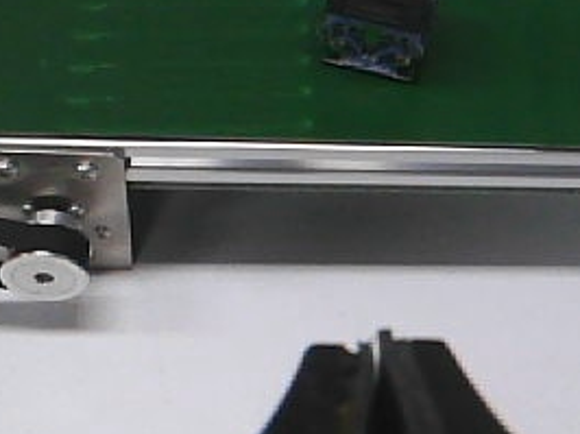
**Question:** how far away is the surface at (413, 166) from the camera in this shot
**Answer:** 13.8in

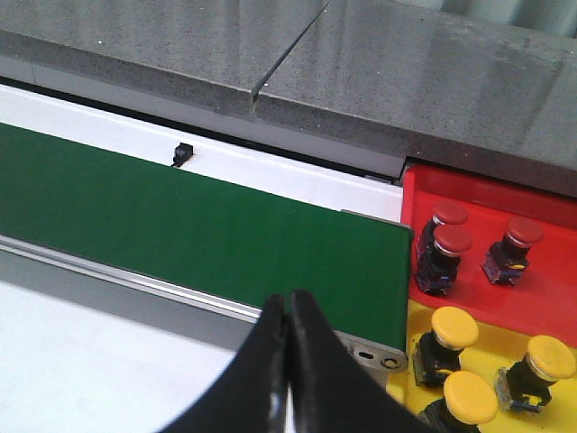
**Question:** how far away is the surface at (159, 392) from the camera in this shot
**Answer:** 14.7in

